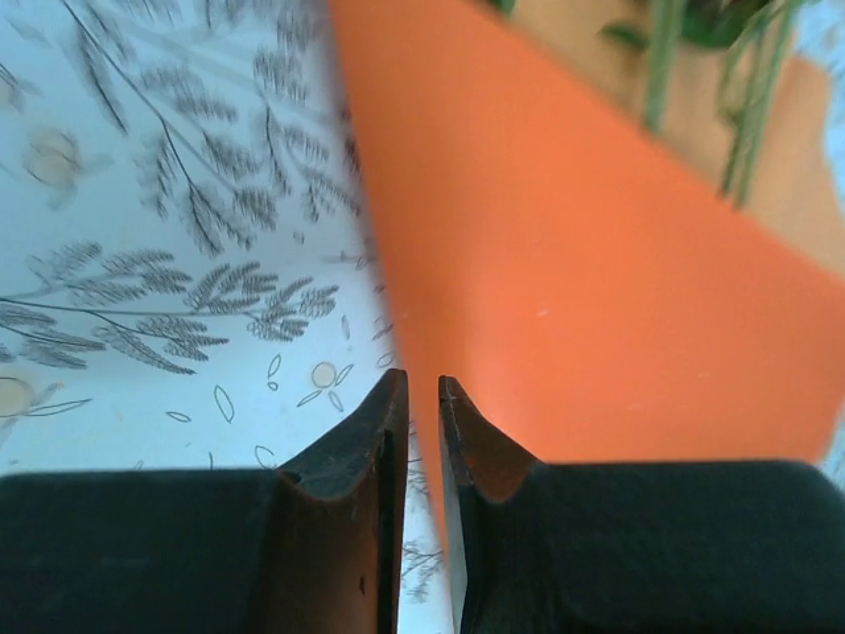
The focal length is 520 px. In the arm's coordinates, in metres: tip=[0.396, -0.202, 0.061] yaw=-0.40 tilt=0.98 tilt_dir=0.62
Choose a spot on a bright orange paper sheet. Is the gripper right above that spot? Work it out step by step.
Bright orange paper sheet: at (614, 316)
Spot straight below the gripper: (343, 361)
Gap right in the image ≈ 0.154 m
Gap up in the image ≈ 0.009 m
Image right, in the arm's axes = (cos(yaw), sin(yaw)) = (cos(-0.40), sin(-0.40)) = (0.921, -0.389)
Image up, in the arm's axes = (-sin(yaw), cos(yaw)) = (0.389, 0.921)
Move = gap right × image right + gap up × image up = 0.154 × (0.921, -0.389) + 0.009 × (0.389, 0.921) = (0.145, -0.052) m
Goal = tip + move = (0.396, -0.202) + (0.145, -0.052) = (0.541, -0.254) m
Distance to move = √(0.145² + (-0.052)²) = 0.154 m
Lined up (within 0.02 m)? 0.154 ≥ 0.02, so no
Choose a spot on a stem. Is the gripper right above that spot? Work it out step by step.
Stem: at (667, 27)
Spot straight below the gripper: (343, 361)
Gap right in the image ≈ 0.169 m
Gap up in the image ≈ 0.152 m
Image right, in the arm's axes = (cos(yaw), sin(yaw)) = (cos(-0.40), sin(-0.40)) = (0.921, -0.389)
Image up, in the arm's axes = (-sin(yaw), cos(yaw)) = (0.389, 0.921)
Move = gap right × image right + gap up × image up = 0.169 × (0.921, -0.389) + 0.152 × (0.389, 0.921) = (0.215, 0.074) m
Goal = tip + move = (0.396, -0.202) + (0.215, 0.074) = (0.611, -0.128) m
Distance to move = √(0.215² + 0.074²) = 0.227 m
Lined up (within 0.02 m)? 0.227 ≥ 0.02, so no
